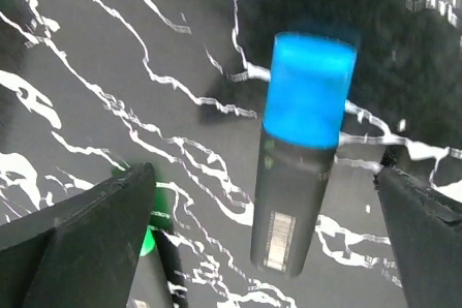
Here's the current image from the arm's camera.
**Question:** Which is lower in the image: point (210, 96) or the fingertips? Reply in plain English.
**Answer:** In the image, the fingertips appear lower than point (210, 96).

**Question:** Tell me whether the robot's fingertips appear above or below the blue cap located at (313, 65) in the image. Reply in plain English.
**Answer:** The robot's fingertips appear below the blue cap located at (313, 65) in the image.

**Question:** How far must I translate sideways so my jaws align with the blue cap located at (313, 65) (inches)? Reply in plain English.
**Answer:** For the fingers to line up with the blue cap located at (313, 65), the hand should shift 0.6 inches right.

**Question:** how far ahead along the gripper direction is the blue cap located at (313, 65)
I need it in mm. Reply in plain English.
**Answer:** Measured along the approach axis, the fingertips are short of the blue cap located at (313, 65) by 12 millimetres.

